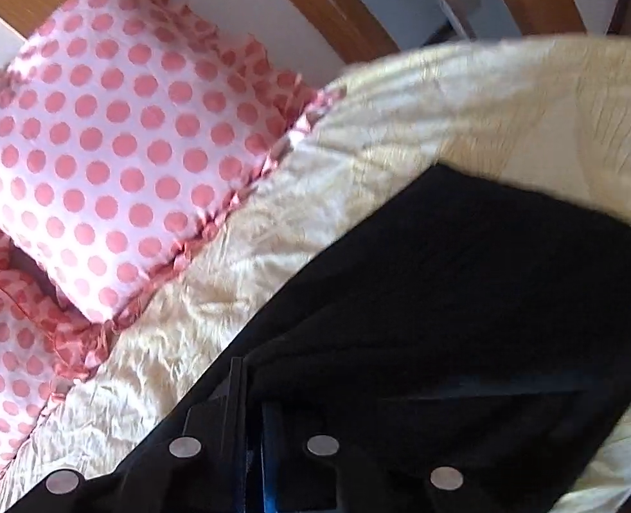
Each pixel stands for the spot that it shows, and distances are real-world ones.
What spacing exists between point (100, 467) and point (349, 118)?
0.413 m

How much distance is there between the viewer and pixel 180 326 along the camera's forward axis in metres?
0.337

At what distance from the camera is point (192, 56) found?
0.411 metres

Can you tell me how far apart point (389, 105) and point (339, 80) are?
0.530ft

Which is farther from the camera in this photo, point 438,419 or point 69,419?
point 69,419

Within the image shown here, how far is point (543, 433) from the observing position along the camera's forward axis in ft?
0.364

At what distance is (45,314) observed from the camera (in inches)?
18.66

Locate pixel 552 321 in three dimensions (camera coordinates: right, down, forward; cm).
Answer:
(9.2, 2.4, 13.1)

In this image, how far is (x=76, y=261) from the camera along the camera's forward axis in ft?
1.381

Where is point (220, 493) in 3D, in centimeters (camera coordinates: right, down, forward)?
(-1.7, 4.7, 6.7)

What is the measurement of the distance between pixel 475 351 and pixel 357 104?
1.076 feet

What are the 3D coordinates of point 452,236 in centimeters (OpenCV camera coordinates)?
(6.9, -1.0, 19.0)

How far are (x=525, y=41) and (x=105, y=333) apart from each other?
550 mm

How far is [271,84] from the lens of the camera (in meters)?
0.498

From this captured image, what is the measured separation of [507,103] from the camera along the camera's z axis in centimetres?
23.7

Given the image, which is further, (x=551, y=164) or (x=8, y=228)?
(x=8, y=228)

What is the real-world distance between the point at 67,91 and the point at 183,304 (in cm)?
29.0

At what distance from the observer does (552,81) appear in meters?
0.218

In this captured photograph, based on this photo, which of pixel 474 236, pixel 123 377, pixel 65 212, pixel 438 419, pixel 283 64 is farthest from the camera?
pixel 283 64

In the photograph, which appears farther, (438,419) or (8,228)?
(8,228)

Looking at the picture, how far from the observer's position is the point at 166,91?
0.401m

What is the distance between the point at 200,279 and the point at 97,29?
0.333 m

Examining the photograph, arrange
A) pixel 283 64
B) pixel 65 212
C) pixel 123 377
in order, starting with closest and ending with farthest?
1. pixel 123 377
2. pixel 65 212
3. pixel 283 64
